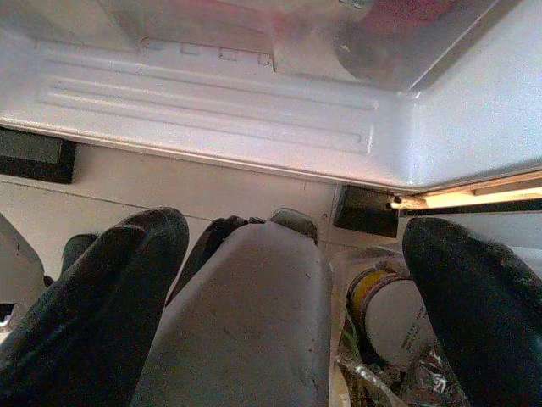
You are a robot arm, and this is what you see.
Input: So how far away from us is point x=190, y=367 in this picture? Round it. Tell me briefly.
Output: I'd estimate 9 cm.
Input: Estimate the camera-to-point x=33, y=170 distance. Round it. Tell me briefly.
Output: I'd say 54 cm.
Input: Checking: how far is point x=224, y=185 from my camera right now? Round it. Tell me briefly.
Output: 54 cm, roughly.
